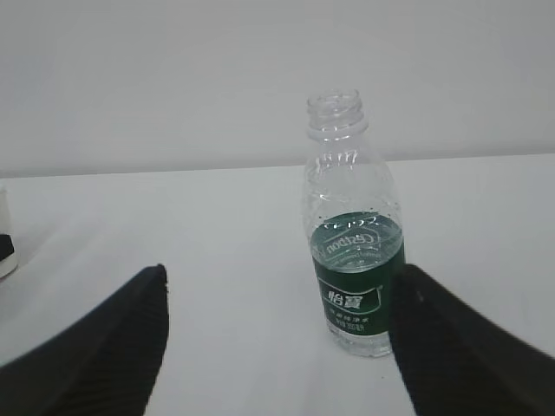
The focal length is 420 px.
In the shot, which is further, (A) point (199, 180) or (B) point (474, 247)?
(A) point (199, 180)

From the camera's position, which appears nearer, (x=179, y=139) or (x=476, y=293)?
(x=476, y=293)

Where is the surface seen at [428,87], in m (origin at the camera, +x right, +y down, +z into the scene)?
(0.166, -0.116, 0.477)

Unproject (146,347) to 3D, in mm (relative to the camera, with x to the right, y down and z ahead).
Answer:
(-30, 35, 97)

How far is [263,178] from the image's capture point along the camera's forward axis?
1.747 feet

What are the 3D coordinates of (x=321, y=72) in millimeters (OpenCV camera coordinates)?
(48, -138, 490)

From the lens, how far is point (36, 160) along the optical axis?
0.650 metres

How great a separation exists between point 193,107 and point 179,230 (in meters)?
0.171

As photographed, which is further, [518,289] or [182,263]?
[182,263]

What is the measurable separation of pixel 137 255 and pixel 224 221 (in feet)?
0.313

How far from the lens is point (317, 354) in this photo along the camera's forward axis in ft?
0.972

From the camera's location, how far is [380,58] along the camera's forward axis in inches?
18.46

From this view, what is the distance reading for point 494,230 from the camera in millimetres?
371

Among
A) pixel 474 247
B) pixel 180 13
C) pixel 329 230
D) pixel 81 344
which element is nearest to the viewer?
pixel 81 344

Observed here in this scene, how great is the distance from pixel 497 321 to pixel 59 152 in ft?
1.972

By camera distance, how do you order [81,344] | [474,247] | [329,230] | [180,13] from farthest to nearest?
[180,13] > [474,247] > [329,230] > [81,344]

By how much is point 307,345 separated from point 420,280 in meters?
0.221

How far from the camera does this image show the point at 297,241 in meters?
0.411

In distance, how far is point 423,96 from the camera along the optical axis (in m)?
0.483

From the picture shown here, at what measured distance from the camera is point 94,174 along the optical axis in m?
0.640

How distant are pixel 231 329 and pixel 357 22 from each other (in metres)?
0.334

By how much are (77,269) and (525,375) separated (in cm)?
44.4

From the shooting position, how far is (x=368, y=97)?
49.6 cm
